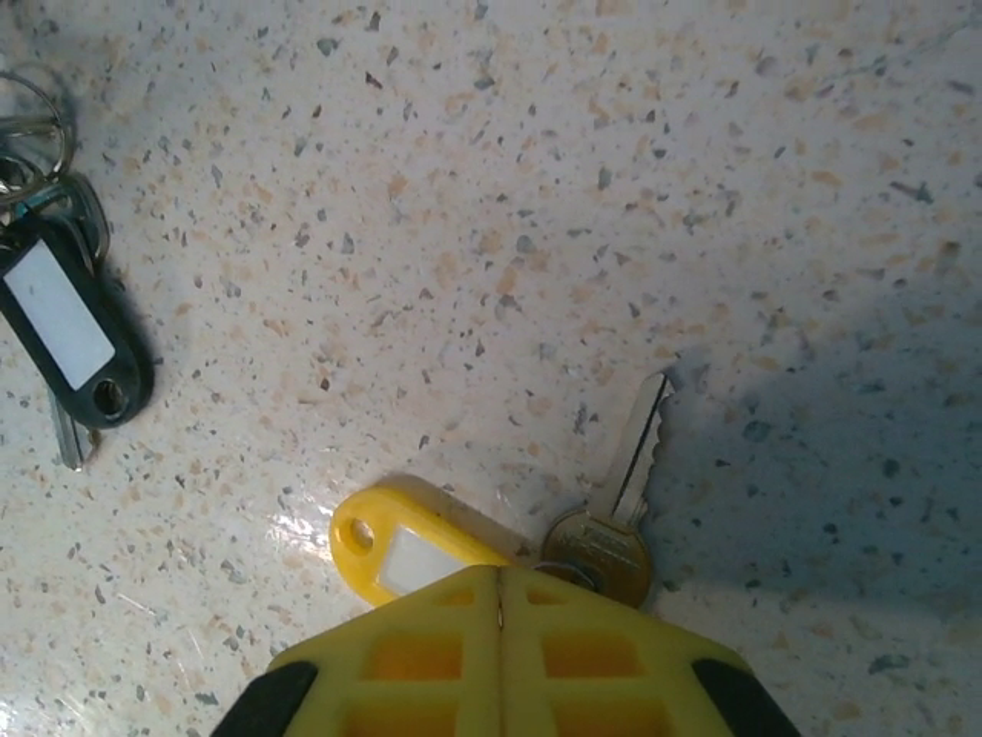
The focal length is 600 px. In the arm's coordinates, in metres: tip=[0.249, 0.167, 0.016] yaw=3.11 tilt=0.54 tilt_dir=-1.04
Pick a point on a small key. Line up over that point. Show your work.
Small key: pixel (594, 545)
Spot straight below the gripper: (515, 581)
Error right in the image: about 0.014 m
Error up in the image: about 0.007 m
Image right, in the arm's axes = (cos(yaw), sin(yaw)) = (cos(3.11), sin(3.11)) = (-1.000, 0.032)
Image up, in the arm's axes = (-sin(yaw), cos(yaw)) = (-0.032, -1.000)
Move = error right * image right + error up * image up = 0.014 * (-1.000, 0.032) + 0.007 * (-0.032, -1.000) = (-0.014, -0.007) m
New position = tip + move = (0.249, 0.167) + (-0.014, -0.007) = (0.235, 0.160) m
Distance to move = sqrt((-0.014)^2 + (-0.007)^2) = 0.016 m
Lined up already (within 0.02 m)? 0.016 < 0.02, so yes
